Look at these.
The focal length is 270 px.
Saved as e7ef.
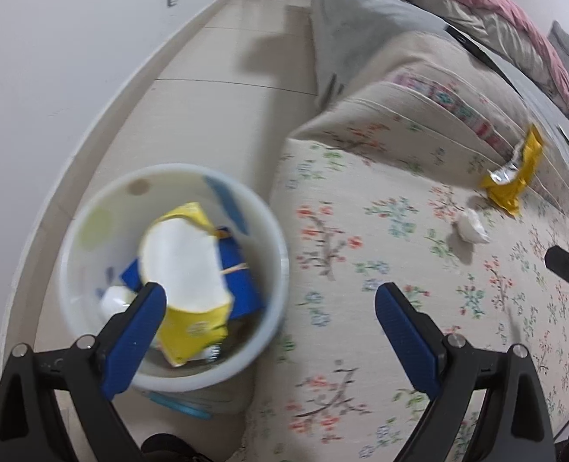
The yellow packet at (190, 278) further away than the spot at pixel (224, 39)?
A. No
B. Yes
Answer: A. No
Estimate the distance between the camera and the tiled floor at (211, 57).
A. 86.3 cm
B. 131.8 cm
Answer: A. 86.3 cm
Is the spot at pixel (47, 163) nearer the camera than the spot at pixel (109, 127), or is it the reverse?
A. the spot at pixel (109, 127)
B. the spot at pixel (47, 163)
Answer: B. the spot at pixel (47, 163)
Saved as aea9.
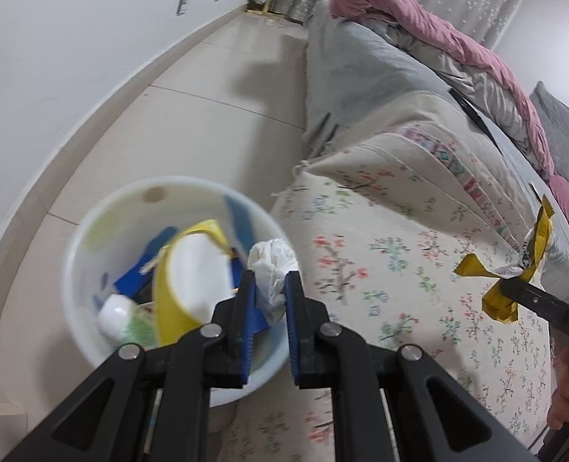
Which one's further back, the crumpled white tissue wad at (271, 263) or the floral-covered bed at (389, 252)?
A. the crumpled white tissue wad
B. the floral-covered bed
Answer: B. the floral-covered bed
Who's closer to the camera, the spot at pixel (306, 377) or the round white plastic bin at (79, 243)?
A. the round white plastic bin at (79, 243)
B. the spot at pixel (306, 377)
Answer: B. the spot at pixel (306, 377)
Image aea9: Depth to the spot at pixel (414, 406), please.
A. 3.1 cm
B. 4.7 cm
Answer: B. 4.7 cm
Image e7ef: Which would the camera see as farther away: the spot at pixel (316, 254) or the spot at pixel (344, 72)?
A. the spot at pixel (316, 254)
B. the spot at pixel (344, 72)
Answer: B. the spot at pixel (344, 72)
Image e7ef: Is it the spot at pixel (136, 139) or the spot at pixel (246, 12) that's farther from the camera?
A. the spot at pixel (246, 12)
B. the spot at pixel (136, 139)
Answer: A. the spot at pixel (246, 12)
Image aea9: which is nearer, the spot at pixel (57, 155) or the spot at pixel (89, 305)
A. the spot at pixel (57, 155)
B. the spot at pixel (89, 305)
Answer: B. the spot at pixel (89, 305)
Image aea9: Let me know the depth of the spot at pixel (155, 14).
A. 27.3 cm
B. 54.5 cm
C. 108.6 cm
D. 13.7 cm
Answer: B. 54.5 cm
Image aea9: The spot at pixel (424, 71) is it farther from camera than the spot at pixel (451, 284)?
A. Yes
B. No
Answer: A. Yes
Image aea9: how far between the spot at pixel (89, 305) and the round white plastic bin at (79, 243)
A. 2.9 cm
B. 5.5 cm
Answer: B. 5.5 cm
